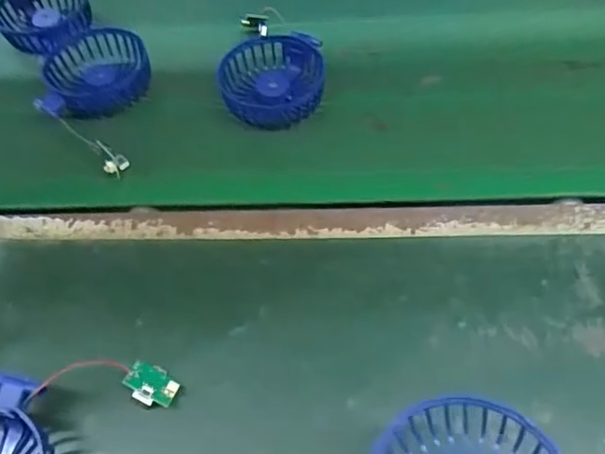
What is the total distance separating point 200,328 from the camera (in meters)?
0.37

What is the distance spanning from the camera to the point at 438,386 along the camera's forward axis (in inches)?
13.54

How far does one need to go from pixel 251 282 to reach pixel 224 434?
0.333 feet

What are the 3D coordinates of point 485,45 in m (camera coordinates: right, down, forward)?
(0.161, -0.160, 0.501)

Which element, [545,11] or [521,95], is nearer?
[521,95]

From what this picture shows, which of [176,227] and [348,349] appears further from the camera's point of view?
[176,227]

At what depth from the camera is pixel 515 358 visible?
0.35 meters

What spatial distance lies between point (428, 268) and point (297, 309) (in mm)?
93

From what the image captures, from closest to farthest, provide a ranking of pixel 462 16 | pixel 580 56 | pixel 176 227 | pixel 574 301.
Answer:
1. pixel 574 301
2. pixel 176 227
3. pixel 580 56
4. pixel 462 16

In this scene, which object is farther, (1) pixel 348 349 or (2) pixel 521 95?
(2) pixel 521 95

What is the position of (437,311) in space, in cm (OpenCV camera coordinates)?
(8.8, 5.4, 36.8)

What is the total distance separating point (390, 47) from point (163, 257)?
28.0 centimetres

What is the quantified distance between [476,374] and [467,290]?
0.06 m

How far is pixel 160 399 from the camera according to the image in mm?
338

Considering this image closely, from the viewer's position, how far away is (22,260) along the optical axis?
1.347 feet

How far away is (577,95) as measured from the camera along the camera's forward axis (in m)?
0.47

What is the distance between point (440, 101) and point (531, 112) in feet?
0.25

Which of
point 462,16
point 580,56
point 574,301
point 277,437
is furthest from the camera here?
point 462,16

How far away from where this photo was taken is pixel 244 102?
46.8 centimetres

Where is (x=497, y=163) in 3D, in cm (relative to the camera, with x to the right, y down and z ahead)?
(16.8, -5.5, 49.1)

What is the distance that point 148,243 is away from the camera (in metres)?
0.41

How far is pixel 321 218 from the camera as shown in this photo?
1.362 feet

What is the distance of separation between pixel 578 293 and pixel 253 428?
0.22m
